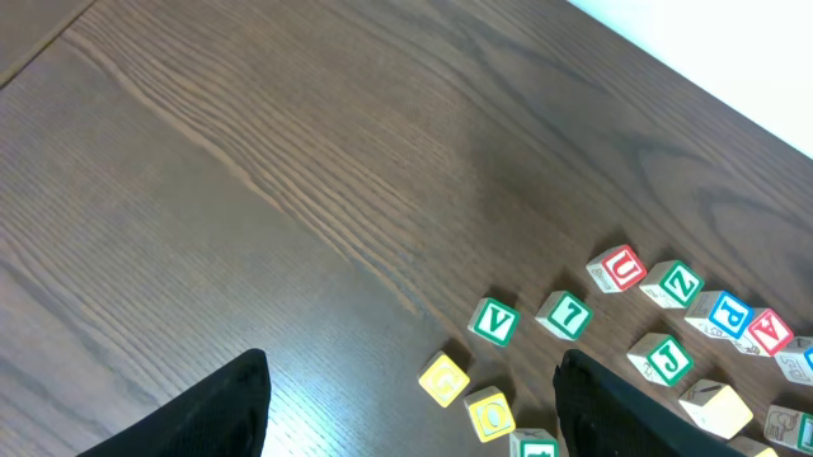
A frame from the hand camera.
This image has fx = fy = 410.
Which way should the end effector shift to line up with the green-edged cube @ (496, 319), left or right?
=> right
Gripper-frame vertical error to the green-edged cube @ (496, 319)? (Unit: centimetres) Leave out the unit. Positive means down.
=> 14.1
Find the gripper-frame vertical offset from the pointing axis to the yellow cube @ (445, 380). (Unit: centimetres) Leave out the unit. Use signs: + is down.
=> 17.8
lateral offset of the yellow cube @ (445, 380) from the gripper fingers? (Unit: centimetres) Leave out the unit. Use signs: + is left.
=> -2.9
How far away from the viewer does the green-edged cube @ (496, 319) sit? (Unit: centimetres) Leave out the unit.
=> 33.5
